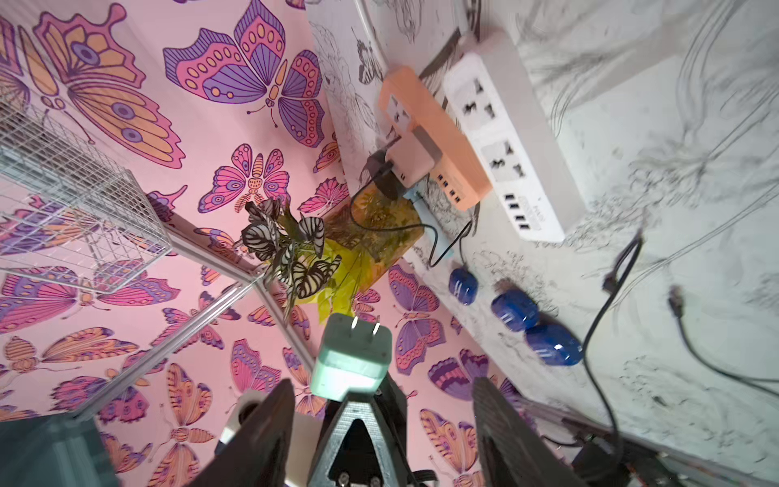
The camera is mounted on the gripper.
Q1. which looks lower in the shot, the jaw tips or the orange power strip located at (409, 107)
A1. the jaw tips

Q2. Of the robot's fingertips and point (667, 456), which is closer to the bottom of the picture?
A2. point (667, 456)

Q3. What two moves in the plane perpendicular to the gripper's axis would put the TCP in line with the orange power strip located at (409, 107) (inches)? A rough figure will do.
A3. right: 1, up: 3

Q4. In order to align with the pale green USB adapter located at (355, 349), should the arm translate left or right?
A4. left

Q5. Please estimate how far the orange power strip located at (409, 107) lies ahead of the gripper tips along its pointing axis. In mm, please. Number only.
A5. 251

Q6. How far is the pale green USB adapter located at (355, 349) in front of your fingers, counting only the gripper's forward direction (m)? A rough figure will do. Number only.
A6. 0.05

